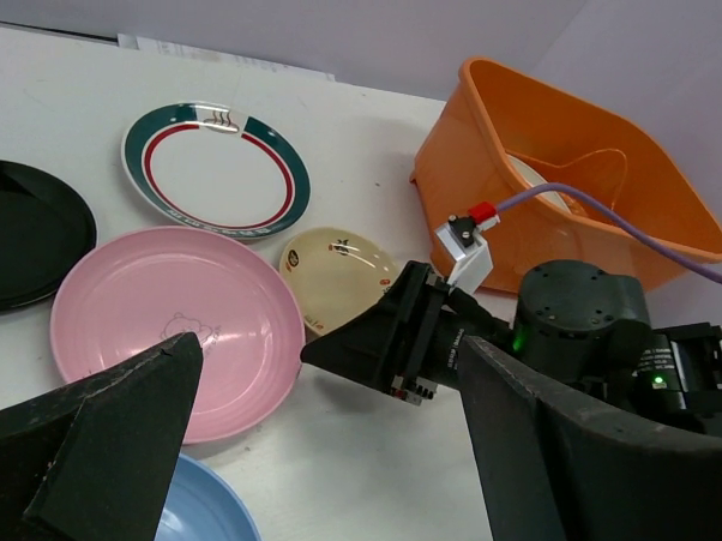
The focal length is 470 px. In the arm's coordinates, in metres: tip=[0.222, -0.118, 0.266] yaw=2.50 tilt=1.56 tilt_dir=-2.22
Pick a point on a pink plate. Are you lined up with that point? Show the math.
Pink plate: pixel (154, 284)
Where the gripper would land if it went straight down: (186, 515)
Error right in the image ≈ -0.066 m
Error up in the image ≈ 0.185 m
Image right, in the arm's axes = (cos(yaw), sin(yaw)) = (cos(2.50), sin(2.50)) = (-0.801, 0.598)
Image up, in the arm's axes = (-sin(yaw), cos(yaw)) = (-0.598, -0.801)
Move = error right × image right + error up × image up = -0.066 × (-0.801, 0.598) + 0.185 × (-0.598, -0.801) = (-0.058, -0.188) m
New position = tip + move = (0.222, -0.118) + (-0.058, -0.188) = (0.164, -0.306) m
Length of the move = √((-0.058)² + (-0.188)²) = 0.197 m
Lined up (within 0.02 m)? 0.197 ≥ 0.02, so no
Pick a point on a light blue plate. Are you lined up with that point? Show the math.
Light blue plate: pixel (206, 536)
Where the gripper would land if it went straight down: (186, 515)
Error right in the image ≈ 0.018 m
Error up in the image ≈ -0.012 m
Image right, in the arm's axes = (cos(yaw), sin(yaw)) = (cos(2.50), sin(2.50)) = (-0.801, 0.598)
Image up, in the arm's axes = (-sin(yaw), cos(yaw)) = (-0.598, -0.801)
Move = error right × image right + error up × image up = 0.018 × (-0.801, 0.598) + (-0.012) × (-0.598, -0.801) = (-0.007, 0.020) m
New position = tip + move = (0.222, -0.118) + (-0.007, 0.020) = (0.215, -0.098) m
Length of the move = √((-0.007)² + 0.020²) = 0.021 m
Lined up (within 0.02 m)? 0.021 ≥ 0.02, so no
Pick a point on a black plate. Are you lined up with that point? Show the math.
Black plate: pixel (31, 224)
Where the gripper would land if it went straight down: (186, 515)
Error right in the image ≈ -0.173 m
Error up in the image ≈ 0.207 m
Image right, in the arm's axes = (cos(yaw), sin(yaw)) = (cos(2.50), sin(2.50)) = (-0.801, 0.598)
Image up, in the arm's axes = (-sin(yaw), cos(yaw)) = (-0.598, -0.801)
Move = error right × image right + error up × image up = -0.173 × (-0.801, 0.598) + 0.207 × (-0.598, -0.801) = (0.015, -0.269) m
New position = tip + move = (0.222, -0.118) + (0.015, -0.269) = (0.237, -0.387) m
Length of the move = √(0.015² + (-0.269)²) = 0.269 m
Lined up (within 0.02 m)? 0.269 ≥ 0.02, so no
